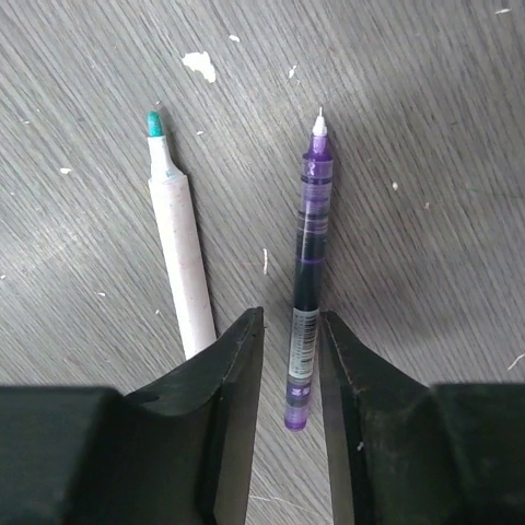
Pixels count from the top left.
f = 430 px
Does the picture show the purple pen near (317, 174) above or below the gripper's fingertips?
In the picture, the purple pen near (317, 174) is above the gripper's fingertips.
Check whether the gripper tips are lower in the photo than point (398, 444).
No.
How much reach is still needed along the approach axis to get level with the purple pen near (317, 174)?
1.9 cm more.
